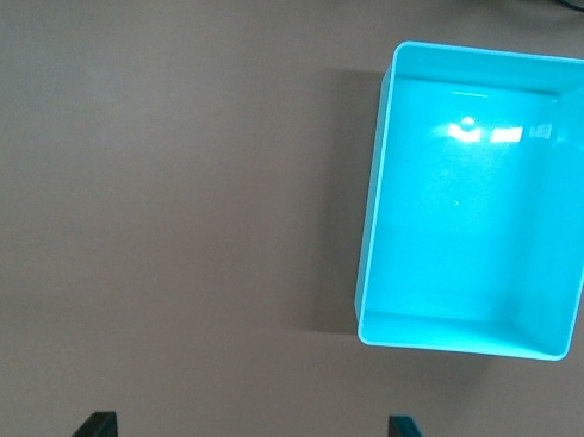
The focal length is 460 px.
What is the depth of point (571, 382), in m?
0.630
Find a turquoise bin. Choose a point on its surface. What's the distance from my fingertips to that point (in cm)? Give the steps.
Where the fingertips would meet: at (257, 425), depth ≈ 16.4 cm
Turquoise bin: at (495, 139), depth ≈ 57.2 cm
Ahead = object depth - fingertip depth = 57.2 - 16.4 = 40.8 cm
Right of the fingertips ≈ 27.0 cm
Down from the fingertips ≈ -20.7 cm
Total distance = √(ahead² + right² + down²) = √(40.8² + 27.0² + (-20.7)²) = 53.1 cm
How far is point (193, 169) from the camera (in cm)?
58.0
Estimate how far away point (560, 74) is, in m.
0.492
